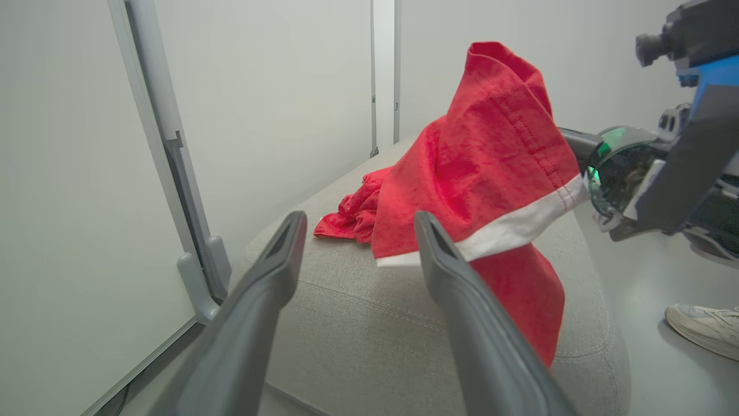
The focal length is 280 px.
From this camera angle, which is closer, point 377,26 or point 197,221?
point 197,221

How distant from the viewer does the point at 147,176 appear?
0.53 metres

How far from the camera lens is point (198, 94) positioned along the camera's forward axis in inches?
23.43

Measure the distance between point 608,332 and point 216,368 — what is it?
0.39 meters

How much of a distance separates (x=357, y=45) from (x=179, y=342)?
1204 mm

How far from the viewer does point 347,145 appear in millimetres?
1252

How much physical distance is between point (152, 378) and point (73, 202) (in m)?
0.42

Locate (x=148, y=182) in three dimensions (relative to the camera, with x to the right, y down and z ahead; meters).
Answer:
(-0.425, -0.033, 0.531)

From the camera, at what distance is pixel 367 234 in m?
0.40

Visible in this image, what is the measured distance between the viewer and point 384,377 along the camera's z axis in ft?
1.13

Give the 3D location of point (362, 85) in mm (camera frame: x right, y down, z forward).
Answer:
(-30, -526, 1294)

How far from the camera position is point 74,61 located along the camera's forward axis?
0.40m

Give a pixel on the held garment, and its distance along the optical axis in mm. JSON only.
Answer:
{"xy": [480, 156], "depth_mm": 171}

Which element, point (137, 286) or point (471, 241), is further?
point (137, 286)

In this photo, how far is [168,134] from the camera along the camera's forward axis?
0.56m

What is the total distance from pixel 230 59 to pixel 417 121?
868mm

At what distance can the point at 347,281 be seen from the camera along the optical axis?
1.222 feet

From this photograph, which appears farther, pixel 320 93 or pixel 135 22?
pixel 320 93
